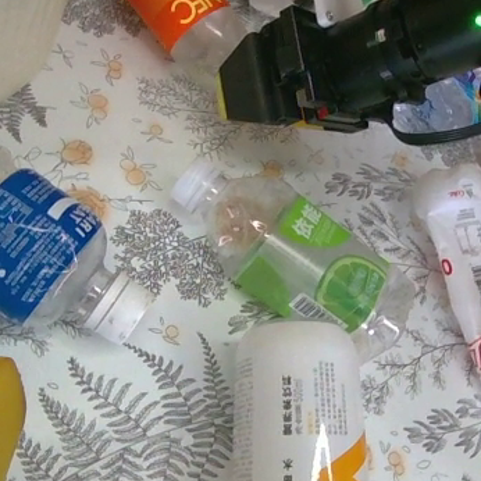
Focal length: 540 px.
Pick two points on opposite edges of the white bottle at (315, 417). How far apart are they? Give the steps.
Physical span ≈ 6.4 cm
Edges: (234, 417), (363, 417)
Span in pixels = 363 − 234 = 129 px
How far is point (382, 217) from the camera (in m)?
0.438
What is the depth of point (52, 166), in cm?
32.6
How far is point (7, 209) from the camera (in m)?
0.238
